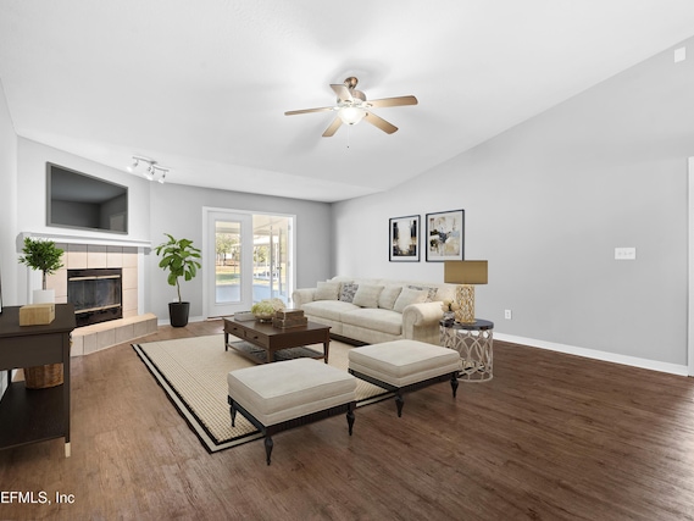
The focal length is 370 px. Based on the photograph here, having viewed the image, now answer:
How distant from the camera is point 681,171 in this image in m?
3.95

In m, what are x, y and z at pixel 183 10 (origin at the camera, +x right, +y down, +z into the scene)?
(-1.17, -1.79, 2.57)

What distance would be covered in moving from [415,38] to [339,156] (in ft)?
7.92

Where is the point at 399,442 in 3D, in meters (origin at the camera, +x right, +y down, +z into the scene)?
(0.34, 1.18, 2.39)

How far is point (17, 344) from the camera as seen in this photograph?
1.92 m

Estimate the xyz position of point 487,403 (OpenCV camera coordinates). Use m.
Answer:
(1.15, 1.17, 3.05)

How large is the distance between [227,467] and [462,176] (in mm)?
5214

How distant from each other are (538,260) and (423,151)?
2.26m

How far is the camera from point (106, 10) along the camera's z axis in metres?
2.46

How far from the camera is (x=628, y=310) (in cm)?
427

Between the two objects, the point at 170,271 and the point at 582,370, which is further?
the point at 170,271

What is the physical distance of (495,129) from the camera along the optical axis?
208 inches

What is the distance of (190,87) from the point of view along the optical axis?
11.2 feet

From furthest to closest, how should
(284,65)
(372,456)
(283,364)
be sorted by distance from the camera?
(284,65) > (283,364) > (372,456)

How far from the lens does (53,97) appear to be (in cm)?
328

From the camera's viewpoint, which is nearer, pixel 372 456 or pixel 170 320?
pixel 372 456

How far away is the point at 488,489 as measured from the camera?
1.93 m

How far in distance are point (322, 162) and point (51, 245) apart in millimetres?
3556

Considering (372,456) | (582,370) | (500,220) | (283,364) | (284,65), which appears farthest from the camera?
(500,220)

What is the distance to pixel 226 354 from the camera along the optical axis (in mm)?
4320

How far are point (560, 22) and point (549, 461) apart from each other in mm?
3573

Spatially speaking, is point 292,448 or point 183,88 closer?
point 292,448

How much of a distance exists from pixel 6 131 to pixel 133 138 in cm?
114
